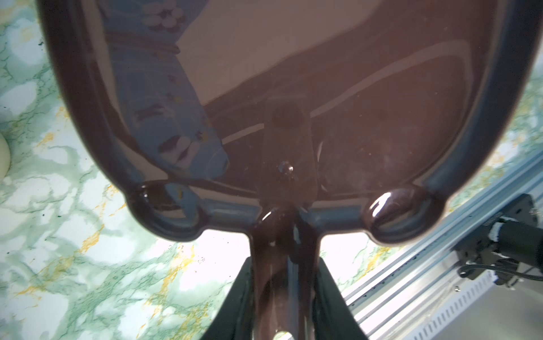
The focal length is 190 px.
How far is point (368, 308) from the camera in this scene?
31.6 centimetres

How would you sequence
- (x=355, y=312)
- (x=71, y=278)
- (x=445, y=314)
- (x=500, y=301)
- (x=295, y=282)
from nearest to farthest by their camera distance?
(x=295, y=282) < (x=71, y=278) < (x=355, y=312) < (x=445, y=314) < (x=500, y=301)

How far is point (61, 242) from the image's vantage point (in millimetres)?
216

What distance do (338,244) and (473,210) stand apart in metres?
0.278

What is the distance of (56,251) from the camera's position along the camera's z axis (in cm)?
21.6

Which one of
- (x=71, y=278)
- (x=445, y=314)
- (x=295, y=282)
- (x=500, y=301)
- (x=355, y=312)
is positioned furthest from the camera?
(x=500, y=301)

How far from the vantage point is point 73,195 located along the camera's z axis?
0.217 m

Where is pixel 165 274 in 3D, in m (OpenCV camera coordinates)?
(-0.150, 0.139, 0.242)

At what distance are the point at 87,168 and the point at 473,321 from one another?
672 millimetres

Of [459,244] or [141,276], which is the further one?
[459,244]

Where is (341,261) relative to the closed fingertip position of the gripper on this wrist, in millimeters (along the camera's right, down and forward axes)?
(92, 101, 204)

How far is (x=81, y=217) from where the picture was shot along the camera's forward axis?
22.0cm

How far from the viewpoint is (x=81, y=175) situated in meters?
0.218

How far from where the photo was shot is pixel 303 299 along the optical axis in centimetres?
6.7

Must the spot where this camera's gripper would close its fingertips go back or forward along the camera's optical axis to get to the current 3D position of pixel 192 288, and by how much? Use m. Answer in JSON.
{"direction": "forward", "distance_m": 0.156}

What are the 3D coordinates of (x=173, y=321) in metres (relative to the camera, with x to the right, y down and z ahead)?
(-0.142, 0.198, 0.246)

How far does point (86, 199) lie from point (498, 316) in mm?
722

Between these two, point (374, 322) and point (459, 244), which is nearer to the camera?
point (374, 322)

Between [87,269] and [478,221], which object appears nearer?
[87,269]

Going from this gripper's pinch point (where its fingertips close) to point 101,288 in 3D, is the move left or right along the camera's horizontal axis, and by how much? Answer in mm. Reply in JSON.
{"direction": "left", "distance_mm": 216}

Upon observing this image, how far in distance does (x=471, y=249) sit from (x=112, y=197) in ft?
1.867

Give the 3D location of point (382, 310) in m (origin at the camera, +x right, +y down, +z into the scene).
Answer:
(0.166, 0.241, 0.320)

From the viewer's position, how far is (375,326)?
31.8 cm

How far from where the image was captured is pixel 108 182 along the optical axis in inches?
8.80

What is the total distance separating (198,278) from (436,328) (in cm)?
42.5

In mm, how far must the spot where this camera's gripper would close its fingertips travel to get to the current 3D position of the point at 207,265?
206

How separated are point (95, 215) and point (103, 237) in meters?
0.026
